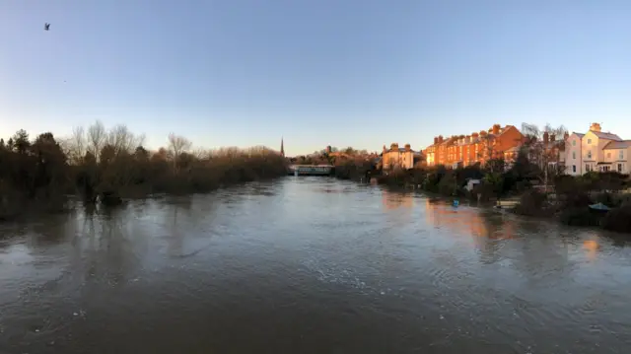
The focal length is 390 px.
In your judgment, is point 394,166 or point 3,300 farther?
point 394,166

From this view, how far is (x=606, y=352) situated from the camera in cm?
653

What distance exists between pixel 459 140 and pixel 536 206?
4222 centimetres

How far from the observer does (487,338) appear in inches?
272

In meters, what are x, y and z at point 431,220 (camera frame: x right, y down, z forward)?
(6.40, 2.40, 21.70)

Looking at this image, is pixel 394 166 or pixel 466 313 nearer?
pixel 466 313

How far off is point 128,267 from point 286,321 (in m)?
6.03

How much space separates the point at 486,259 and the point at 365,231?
629cm

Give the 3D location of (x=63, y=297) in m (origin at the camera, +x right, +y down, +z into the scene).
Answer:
(-5.55, 2.65, 8.65)

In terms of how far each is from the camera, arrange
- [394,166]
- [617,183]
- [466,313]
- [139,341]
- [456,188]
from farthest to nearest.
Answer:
[394,166] > [456,188] > [617,183] > [466,313] > [139,341]

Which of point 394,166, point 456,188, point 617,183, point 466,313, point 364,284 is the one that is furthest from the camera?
point 394,166

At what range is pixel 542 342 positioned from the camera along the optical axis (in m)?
6.77

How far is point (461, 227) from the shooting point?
63.2 ft

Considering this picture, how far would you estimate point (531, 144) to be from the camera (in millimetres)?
32469

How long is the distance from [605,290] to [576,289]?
27.6 inches

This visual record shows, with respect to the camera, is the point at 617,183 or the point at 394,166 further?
the point at 394,166

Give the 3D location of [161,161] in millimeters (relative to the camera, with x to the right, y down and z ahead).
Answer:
(-17390, -1778, 44250)

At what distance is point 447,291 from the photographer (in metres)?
9.39

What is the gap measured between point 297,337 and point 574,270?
896 centimetres

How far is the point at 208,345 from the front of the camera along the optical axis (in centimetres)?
655

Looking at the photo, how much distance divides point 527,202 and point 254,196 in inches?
932

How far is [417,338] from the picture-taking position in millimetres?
6895

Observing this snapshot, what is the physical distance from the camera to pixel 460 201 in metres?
32.8
